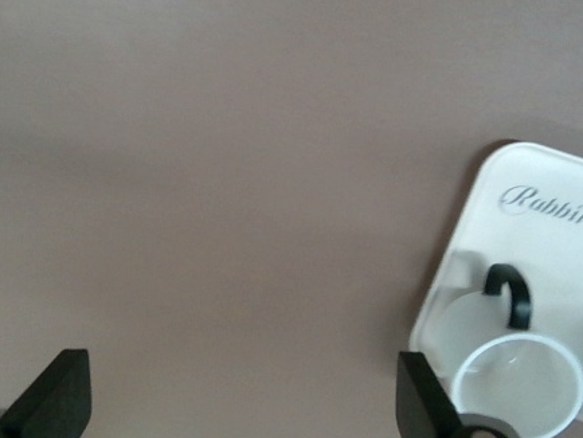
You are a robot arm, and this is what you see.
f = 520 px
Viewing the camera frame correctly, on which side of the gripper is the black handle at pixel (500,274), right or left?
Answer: Right
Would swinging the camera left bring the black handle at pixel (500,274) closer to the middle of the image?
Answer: No
